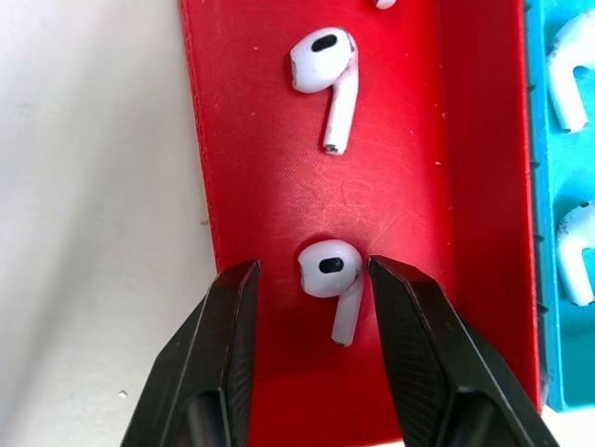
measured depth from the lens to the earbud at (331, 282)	11.0 cm.
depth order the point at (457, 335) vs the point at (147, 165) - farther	The point at (147, 165).
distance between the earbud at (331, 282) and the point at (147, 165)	6.7 cm.
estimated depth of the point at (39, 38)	10.6 cm.
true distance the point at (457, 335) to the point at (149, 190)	9.4 cm.
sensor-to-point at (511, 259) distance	9.5 cm.
